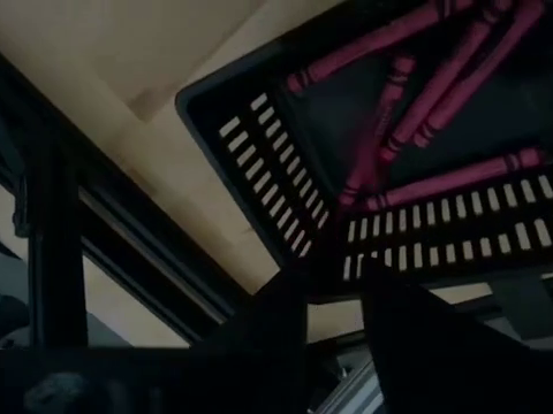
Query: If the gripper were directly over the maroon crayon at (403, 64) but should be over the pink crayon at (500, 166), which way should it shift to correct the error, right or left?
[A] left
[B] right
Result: B
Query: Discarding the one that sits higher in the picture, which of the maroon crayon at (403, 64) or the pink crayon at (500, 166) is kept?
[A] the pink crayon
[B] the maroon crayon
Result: A
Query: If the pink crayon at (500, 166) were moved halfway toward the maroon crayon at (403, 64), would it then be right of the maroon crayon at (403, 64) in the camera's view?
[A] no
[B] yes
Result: B
